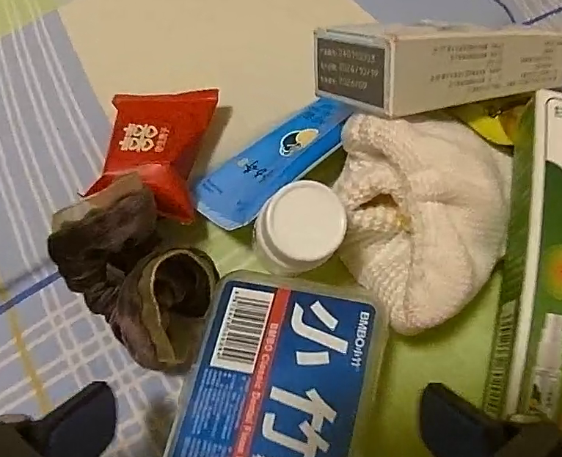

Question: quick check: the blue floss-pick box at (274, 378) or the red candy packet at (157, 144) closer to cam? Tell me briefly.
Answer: The blue floss-pick box is closer.

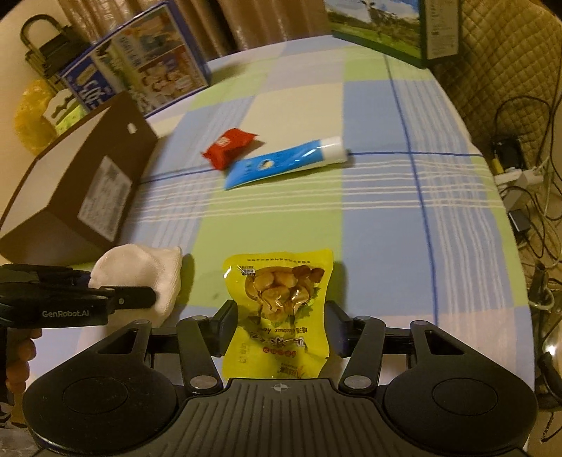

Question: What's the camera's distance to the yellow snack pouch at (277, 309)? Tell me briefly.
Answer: Roughly 14.9 cm.

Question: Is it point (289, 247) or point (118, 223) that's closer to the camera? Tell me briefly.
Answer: It's point (289, 247).

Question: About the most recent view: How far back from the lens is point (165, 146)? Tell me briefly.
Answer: Depth: 39.0 cm.

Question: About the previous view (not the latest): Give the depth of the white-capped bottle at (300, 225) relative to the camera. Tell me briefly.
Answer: Somewhere near 16.1 cm.

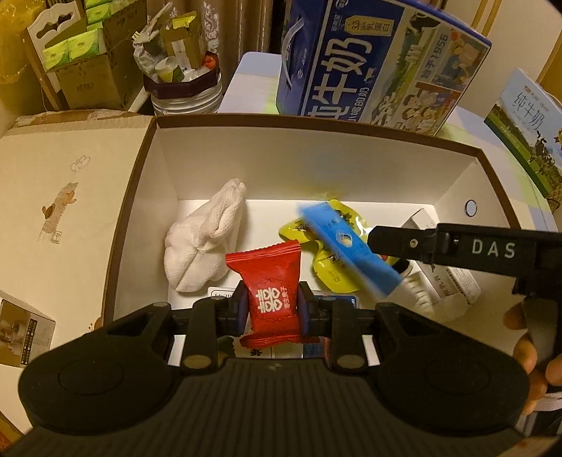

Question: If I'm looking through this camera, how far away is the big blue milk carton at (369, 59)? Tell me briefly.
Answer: Its depth is about 24.3 cm.

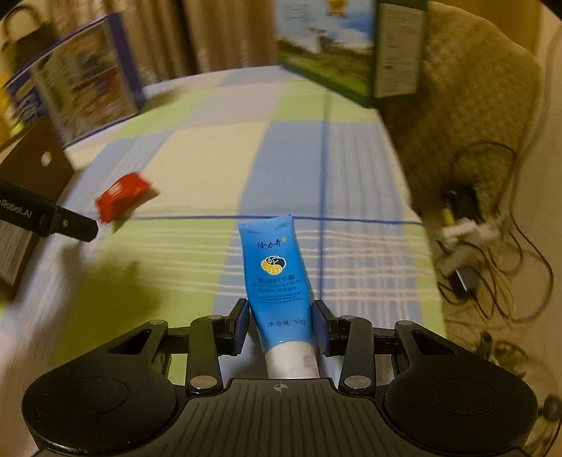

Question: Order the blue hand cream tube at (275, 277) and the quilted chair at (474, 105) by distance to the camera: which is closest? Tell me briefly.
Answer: That would be the blue hand cream tube.

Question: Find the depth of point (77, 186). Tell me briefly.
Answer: Roughly 30.2 cm from the viewpoint.

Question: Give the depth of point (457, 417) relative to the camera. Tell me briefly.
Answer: I'd estimate 3.8 cm.

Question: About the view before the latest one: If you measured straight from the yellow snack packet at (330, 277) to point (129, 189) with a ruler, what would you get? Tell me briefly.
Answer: About 18.0 cm.

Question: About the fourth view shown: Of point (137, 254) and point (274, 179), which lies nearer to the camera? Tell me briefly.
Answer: Looks like point (137, 254).

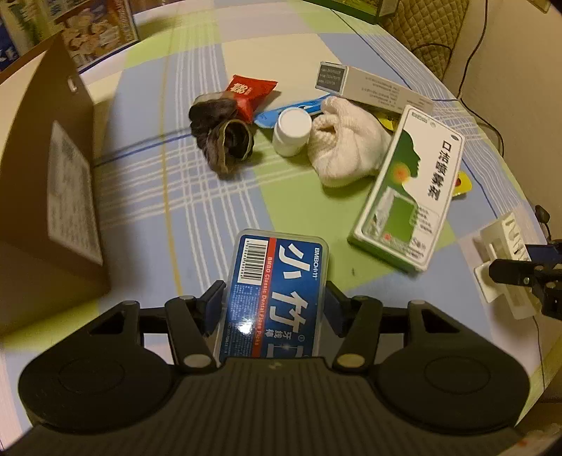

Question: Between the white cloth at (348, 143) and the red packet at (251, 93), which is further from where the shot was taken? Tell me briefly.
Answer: the red packet

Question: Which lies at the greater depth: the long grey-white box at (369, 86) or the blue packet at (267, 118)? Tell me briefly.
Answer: The blue packet, I'd say.

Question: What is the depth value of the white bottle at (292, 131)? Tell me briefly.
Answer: Roughly 17.5 cm.

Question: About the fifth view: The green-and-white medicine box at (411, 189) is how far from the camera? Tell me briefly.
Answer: Maybe 15.8 cm.

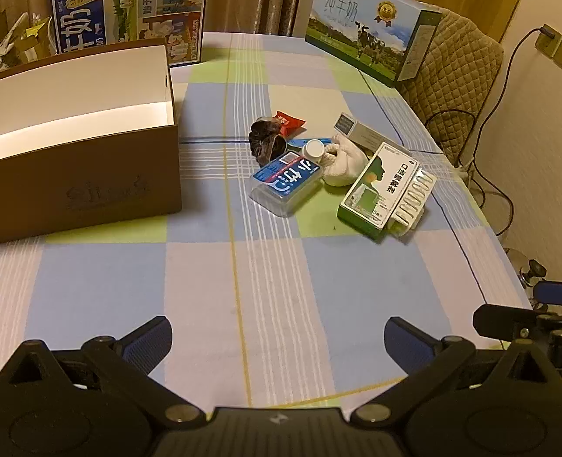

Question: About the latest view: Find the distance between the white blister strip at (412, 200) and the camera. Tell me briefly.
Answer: I'd say 37.2 cm.

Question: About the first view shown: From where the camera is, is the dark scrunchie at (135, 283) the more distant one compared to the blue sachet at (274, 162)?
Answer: no

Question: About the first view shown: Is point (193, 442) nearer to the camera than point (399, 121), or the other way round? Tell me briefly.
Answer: Point (193, 442), it seems.

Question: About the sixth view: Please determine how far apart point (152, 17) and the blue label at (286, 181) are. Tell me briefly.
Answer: Approximately 40.7 cm.

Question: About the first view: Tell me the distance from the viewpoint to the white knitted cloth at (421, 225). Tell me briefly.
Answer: About 15.8 cm from the camera.

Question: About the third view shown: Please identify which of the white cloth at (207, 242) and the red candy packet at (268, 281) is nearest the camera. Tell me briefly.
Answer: That's the red candy packet.

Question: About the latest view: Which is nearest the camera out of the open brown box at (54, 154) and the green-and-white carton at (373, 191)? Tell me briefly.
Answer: It's the open brown box.

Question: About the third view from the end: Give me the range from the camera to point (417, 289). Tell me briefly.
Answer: I'd estimate 17.5 cm.

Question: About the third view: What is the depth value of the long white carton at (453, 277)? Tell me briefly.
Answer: About 23.0 cm.

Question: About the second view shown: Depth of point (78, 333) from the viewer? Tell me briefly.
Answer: 24.8 cm or so.

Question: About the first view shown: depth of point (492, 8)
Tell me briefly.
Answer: 28.2 cm.

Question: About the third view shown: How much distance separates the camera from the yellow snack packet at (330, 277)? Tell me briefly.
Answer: Looks like 23.1 cm.

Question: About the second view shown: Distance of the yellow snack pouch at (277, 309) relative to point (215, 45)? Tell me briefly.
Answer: Estimated: 165.8 cm.

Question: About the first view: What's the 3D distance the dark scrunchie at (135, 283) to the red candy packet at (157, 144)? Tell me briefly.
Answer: Estimated: 7.2 cm.

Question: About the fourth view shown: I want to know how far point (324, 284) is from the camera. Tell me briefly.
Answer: Depth: 18.6 cm.

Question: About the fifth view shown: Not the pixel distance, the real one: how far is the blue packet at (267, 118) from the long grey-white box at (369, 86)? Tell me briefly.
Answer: Looks like 9.6 cm.

